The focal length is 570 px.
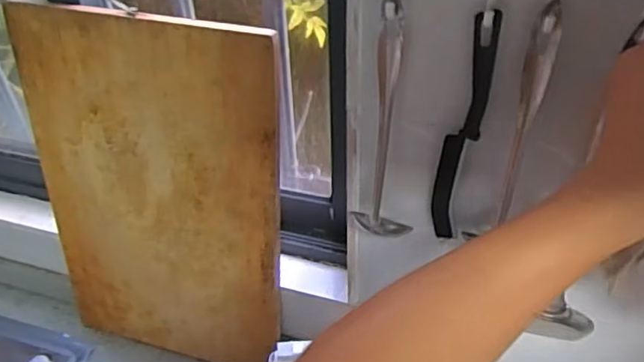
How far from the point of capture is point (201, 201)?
0.654 metres

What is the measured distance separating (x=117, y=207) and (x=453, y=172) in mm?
421

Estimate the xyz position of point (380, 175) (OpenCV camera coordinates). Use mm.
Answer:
(50, -5, 497)

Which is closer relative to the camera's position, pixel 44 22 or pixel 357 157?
pixel 357 157

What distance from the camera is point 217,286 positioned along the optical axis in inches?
27.89

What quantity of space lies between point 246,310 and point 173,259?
0.114 meters

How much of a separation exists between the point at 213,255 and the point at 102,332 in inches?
10.80

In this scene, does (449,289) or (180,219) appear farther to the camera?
(180,219)

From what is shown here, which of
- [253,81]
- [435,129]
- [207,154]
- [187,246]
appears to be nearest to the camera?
[435,129]

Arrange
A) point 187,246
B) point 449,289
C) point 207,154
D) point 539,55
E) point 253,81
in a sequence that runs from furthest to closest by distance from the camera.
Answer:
point 187,246 > point 207,154 > point 253,81 > point 539,55 > point 449,289

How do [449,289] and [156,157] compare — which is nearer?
[449,289]

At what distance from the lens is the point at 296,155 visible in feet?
2.479

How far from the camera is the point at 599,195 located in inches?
12.64

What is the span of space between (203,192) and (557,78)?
393mm

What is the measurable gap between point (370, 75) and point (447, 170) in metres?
0.106

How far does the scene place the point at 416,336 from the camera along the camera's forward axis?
29.1 centimetres

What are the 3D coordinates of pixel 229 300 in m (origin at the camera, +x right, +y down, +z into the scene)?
(-0.118, 0.152, 0.715)

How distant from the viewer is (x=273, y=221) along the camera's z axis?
64.7cm

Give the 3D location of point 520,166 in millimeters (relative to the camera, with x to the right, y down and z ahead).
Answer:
(156, -12, 457)

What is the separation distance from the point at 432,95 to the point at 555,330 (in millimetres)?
273

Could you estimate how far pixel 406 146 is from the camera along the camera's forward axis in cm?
52.7

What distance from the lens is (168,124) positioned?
2.018 ft

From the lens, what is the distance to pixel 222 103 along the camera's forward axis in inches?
23.00
